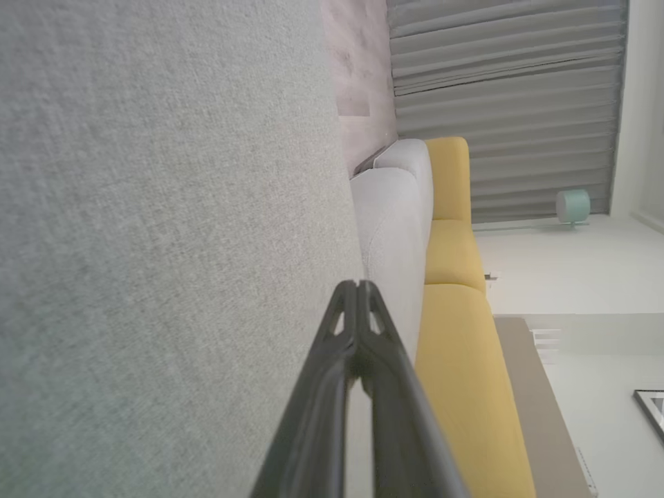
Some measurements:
proximity winner point (597, 61) vs point (469, 429): Point (469, 429)
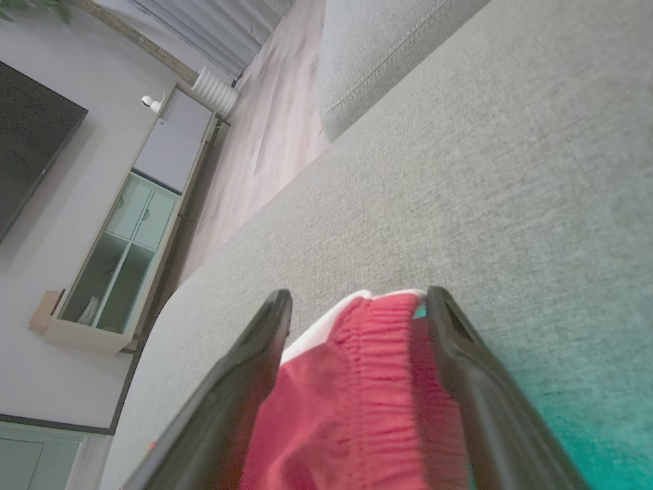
proximity winner point (72, 39) vs point (58, 439): Point (58, 439)
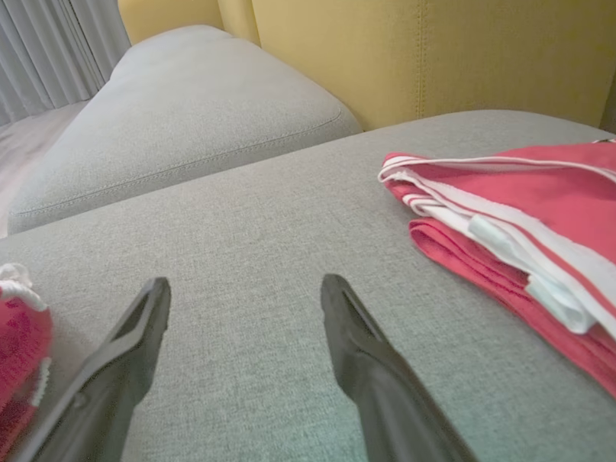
proximity winner point (369, 213) vs point (193, 135): Point (369, 213)
